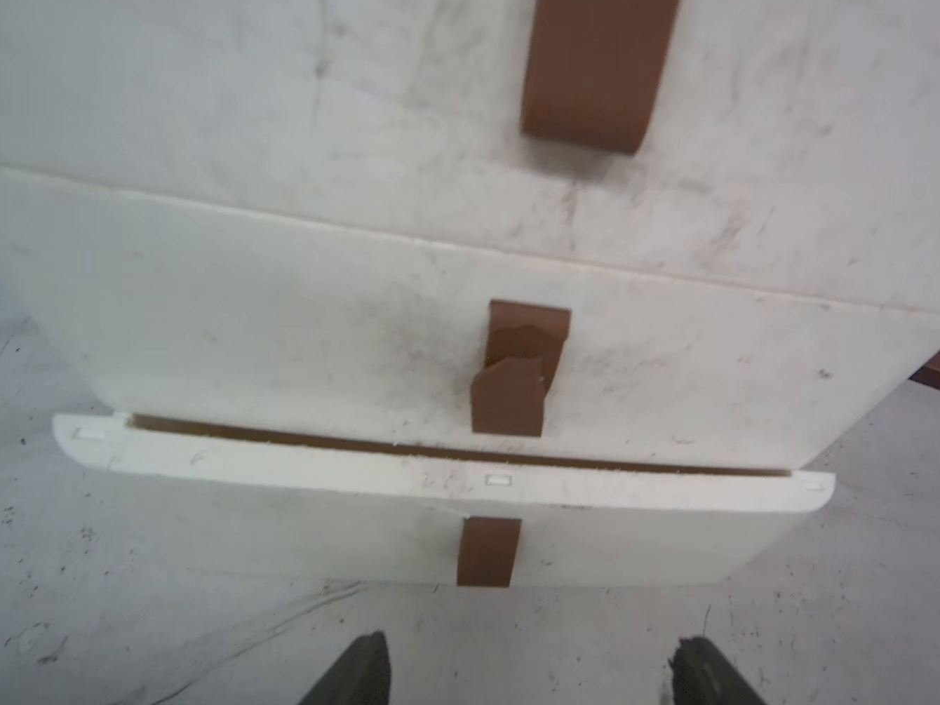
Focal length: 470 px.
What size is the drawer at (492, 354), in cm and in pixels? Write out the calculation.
Physical size ≈ 22.7 cm
Edge pixels: (7, 279), (864, 413)
Size in the image = √((864 − 7)² + (413 − 279)²) = 867 px
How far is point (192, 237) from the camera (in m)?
0.096
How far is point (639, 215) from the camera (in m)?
0.098
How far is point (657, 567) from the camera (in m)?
0.209
